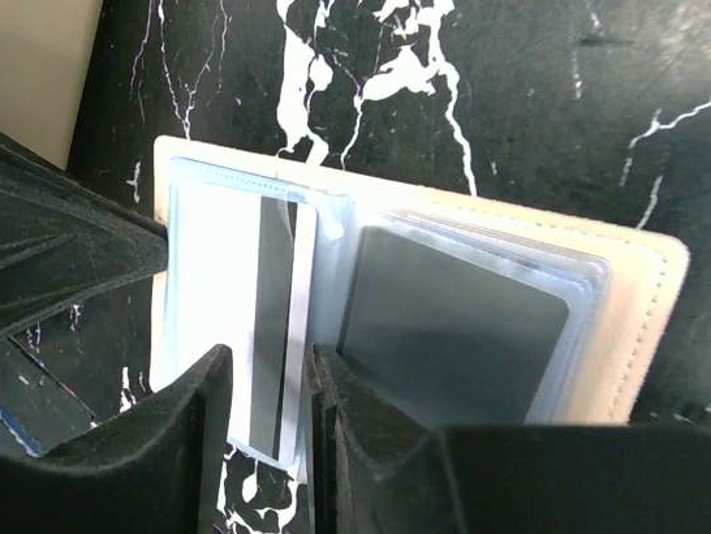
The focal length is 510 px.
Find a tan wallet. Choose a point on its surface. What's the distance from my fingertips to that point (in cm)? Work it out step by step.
Where the fingertips would meet: pixel (267, 353), depth ≈ 14.9 cm
Tan wallet: pixel (616, 276), depth ≈ 9.9 cm
Forward = object depth − fingertip depth = 9.9 − 14.9 = -5.0 cm
Right of the fingertips ≈ 7.1 cm
Down from the fingertips ≈ -2.0 cm
Straight-line distance = √(forward² + right² + down²) = √((-5.0)² + 7.1² + (-2.0)²) = 8.9 cm
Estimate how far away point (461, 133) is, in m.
0.119
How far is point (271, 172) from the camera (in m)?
0.150
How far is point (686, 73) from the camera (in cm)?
9.2
